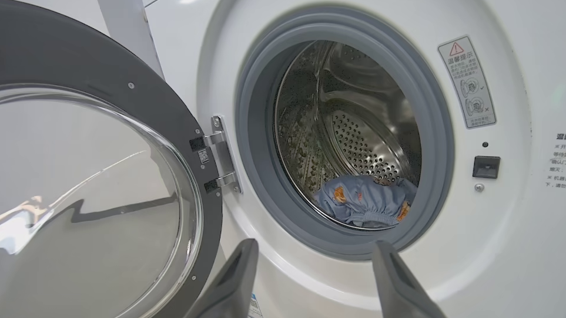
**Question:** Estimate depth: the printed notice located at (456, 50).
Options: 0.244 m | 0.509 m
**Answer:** 0.244 m

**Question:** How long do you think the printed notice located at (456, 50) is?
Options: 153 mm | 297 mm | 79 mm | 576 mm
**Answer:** 79 mm

